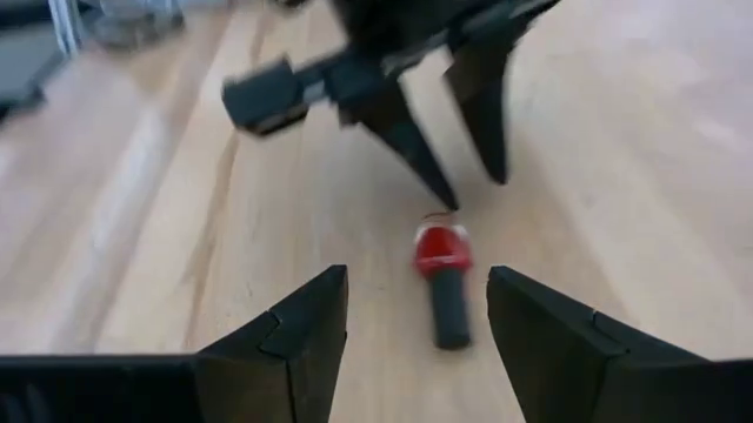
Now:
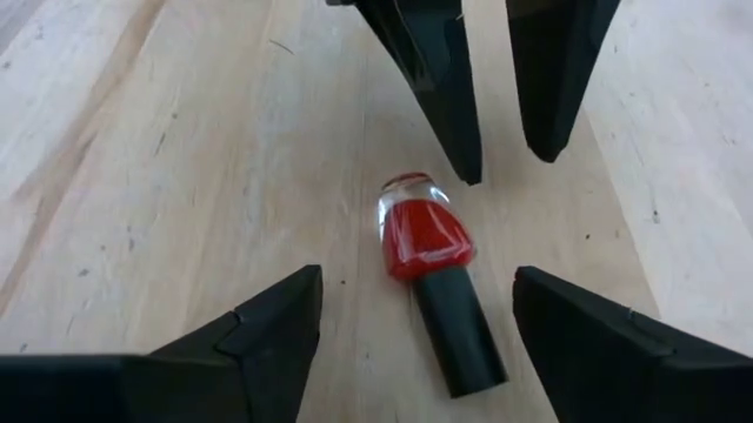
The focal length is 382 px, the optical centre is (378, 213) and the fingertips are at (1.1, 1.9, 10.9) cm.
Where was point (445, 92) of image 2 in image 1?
[422, 156]
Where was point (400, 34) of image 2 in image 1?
[390, 133]
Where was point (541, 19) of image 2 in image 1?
[476, 99]
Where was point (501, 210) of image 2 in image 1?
[481, 227]
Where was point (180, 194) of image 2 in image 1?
[273, 258]
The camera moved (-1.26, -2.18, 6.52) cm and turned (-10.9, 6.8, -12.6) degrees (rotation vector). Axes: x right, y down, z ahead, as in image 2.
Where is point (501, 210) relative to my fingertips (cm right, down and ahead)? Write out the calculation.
Same point in image 1: (481, 227)
Lens distortion: small
Without the rotation = (481, 227) rotated by (10.9, -6.8, 12.6) degrees = (437, 172)
Disparity in x = 437 - 501 = -64 px
Pixels from centre = 437 - 378 = 59 px
Depth = (focal length · move right - pixels from centre · move ahead) / disparity = (382 · (-1.26) - 59 · 6.52) / (-64) = (-481.32 - 384.68) / (-64) = -866 / (-64) = 13.5 cm
Right of the camera = (x - centre x) · depth / focal length = (501 - 378) · 13.5 / 382 = 4.3 cm
Down from the camera = (y - centre y) · depth / focal length = (210 - 213) · 13.5 / 382 = -0.1 cm
Offset = (right, down, depth) - fingertips = (4.3, -0.1, 13.5) - (1.1, 1.9, 10.9) = (3.2, -2.0, 2.6) cm
Between the fingers? no
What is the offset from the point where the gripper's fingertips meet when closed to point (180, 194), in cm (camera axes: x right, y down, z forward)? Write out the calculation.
Same point in image 1: (273, 258)
Lens distortion: small
Without the rotation = (273, 258) rotated by (10.9, -6.8, 12.6) degrees = (223, 156)
Disparity in x = 223 - 180 = 43 px
Pixels from centre = 223 - 378 = -155 px
Depth = (focal length · move right - pixels from centre · move ahead) / disparity = (382 · (-1.26) - (-155) · 6.52) / 43 = (-481.32 - (-1010.6)) / 43 = 529.28 / 43 = 12.3 cm
Right of the camera = (x - centre x) · depth / focal length = (180 - 378) · 12.3 / 382 = -6.4 cm
Down from the camera = (y - centre y) · depth / focal length = (194 - 213) · 12.3 / 382 = -0.6 cm
Offset = (right, down, depth) - fingertips = (-6.4, -0.6, 12.3) - (1.1, 1.9, 10.9) = (-7.5, -2.5, 1.4) cm
Between the fingers? no
